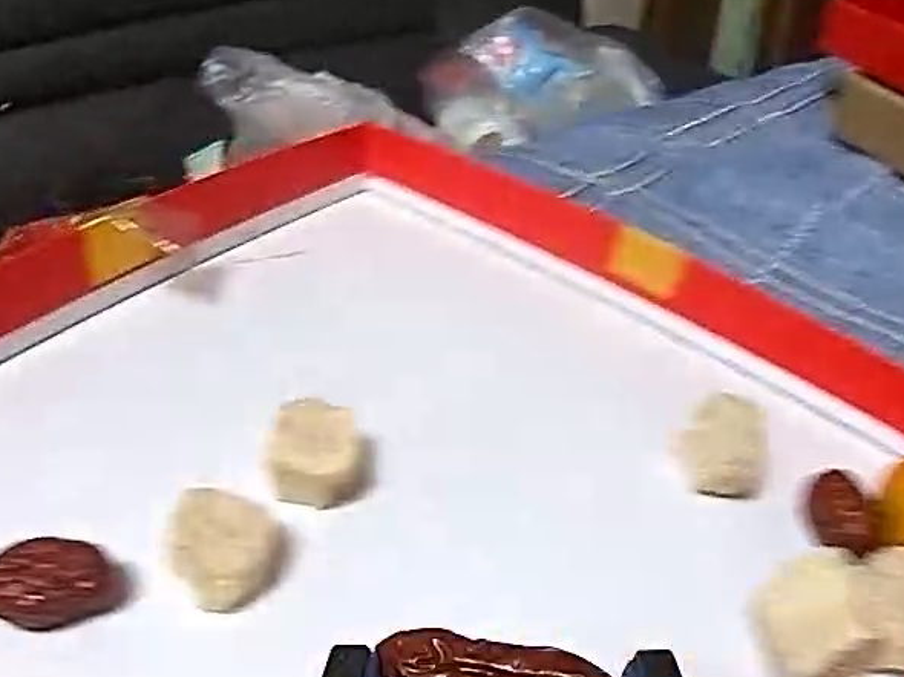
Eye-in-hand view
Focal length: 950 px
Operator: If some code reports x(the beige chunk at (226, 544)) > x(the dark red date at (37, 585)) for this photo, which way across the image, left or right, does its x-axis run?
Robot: Right.
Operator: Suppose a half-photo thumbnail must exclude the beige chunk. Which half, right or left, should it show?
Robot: Right.
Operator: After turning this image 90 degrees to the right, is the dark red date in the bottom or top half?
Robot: Top.
